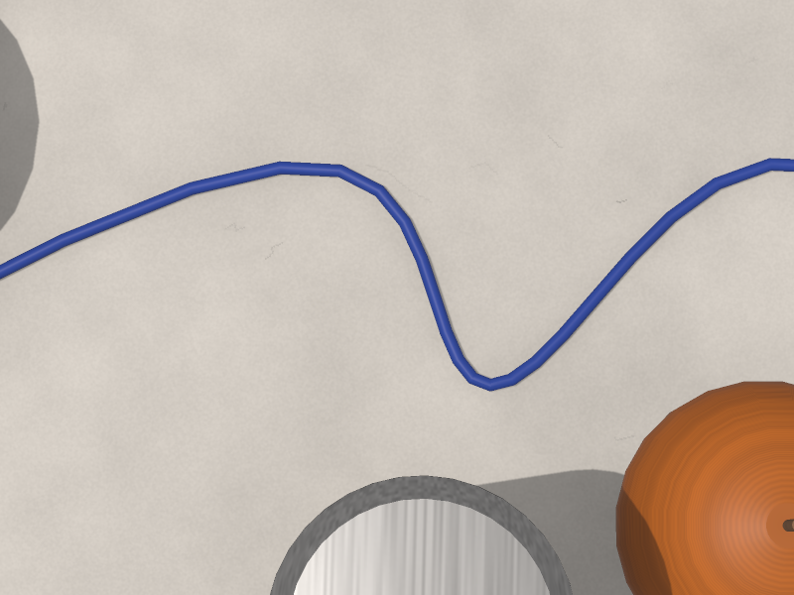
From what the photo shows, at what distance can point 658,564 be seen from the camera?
42.2 cm

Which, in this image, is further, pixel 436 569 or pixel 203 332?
pixel 203 332

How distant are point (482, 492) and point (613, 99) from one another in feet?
0.550

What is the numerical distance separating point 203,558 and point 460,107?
0.124m

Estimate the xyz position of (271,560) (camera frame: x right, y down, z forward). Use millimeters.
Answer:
(-29, 62, 469)

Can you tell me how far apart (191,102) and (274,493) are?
96 mm

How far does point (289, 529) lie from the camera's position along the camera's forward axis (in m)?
0.470

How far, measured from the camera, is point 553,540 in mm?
470

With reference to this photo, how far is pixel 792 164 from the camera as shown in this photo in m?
0.478

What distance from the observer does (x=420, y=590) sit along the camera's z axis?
13.22 inches

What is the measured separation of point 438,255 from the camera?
0.478m

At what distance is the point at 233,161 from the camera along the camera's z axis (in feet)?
1.579

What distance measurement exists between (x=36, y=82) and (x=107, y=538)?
0.365 feet

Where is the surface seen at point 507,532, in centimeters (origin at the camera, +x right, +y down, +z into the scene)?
(1.9, 3.9, 33.7)

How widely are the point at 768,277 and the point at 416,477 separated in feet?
0.538

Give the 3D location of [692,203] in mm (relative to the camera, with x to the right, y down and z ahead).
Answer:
(70, -22, 477)

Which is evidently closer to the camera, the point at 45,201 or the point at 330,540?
the point at 330,540

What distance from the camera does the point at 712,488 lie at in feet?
1.364

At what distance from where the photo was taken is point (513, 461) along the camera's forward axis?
472 millimetres

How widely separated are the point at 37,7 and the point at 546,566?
0.219 m
